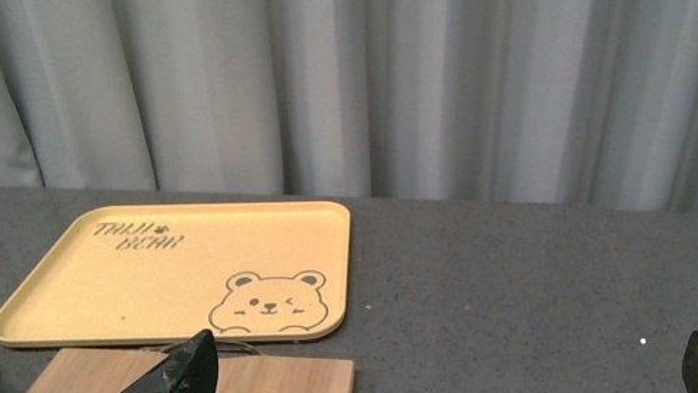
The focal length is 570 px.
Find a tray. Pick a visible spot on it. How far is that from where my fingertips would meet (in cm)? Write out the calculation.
Where the fingertips would meet: at (436, 346), depth ~ 10.0 cm
Tray: at (144, 275), depth ~ 57.6 cm
Forward = object depth - fingertip depth = 57.6 - 10.0 = 47.6 cm
Right of the fingertips ~ -25.9 cm
Down from the fingertips ~ 3.5 cm
Total distance = sqrt(forward**2 + right**2 + down**2) = sqrt(47.6**2 + (-25.9)**2 + 3.5**2) = 54.3 cm
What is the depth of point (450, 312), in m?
0.524
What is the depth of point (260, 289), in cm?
55.3
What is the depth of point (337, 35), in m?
0.622
